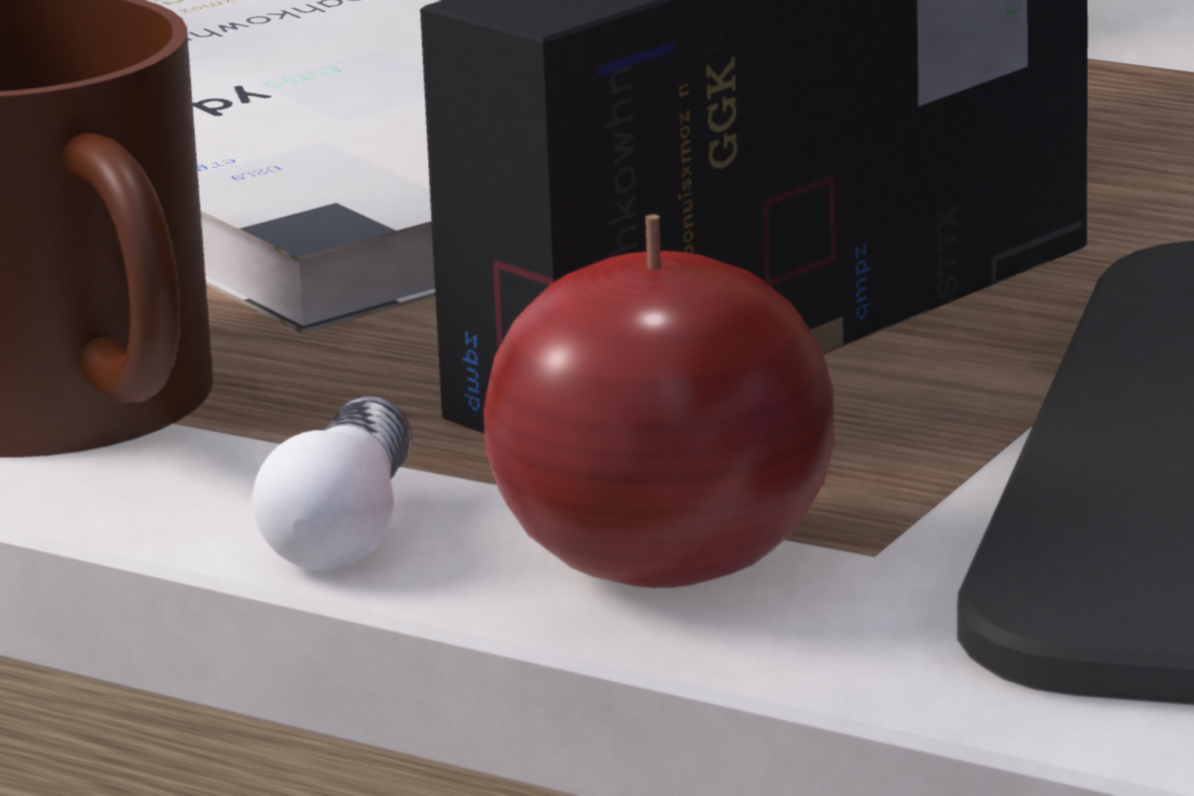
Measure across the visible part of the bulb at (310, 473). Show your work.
True span: about 2.6 cm
Endpoints: (264, 461), (393, 497)
Span in pixels = sqrt((393 - 264)^2 + (497 - 461)^2) = 134 px
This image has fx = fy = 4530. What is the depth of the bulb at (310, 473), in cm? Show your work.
Depth = focal length * true span / span in pixels = 4530 * 2.6 / 134 = 87.9 cm
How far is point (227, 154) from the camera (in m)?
1.07
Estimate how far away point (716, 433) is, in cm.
83.7
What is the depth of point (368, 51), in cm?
113.7
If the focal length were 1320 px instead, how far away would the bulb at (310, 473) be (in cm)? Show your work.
Depth = focal length * true span / span in pixels = 1320 * 2.6 / 134 = 25.6 cm
